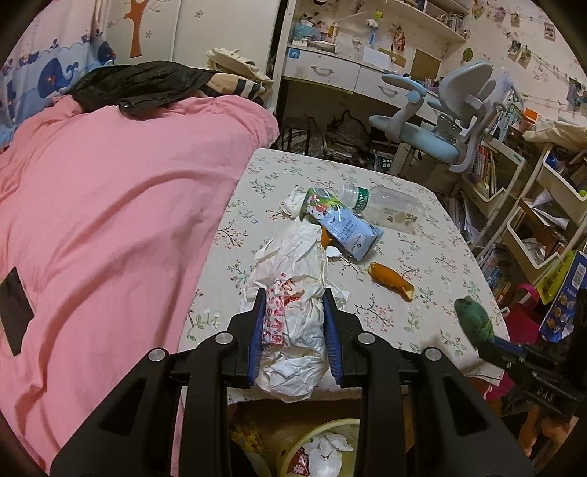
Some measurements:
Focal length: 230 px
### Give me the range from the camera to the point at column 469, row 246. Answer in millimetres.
I'd estimate 834 millimetres.

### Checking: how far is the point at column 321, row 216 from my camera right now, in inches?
About 12.4 inches.

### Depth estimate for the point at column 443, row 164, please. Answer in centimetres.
It's roughly 72.9 centimetres from the lens.

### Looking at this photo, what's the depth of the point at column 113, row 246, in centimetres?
17.5 centimetres or so.

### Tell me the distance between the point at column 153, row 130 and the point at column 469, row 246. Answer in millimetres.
Just about 1257 millimetres.

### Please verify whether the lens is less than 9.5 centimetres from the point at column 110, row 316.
No

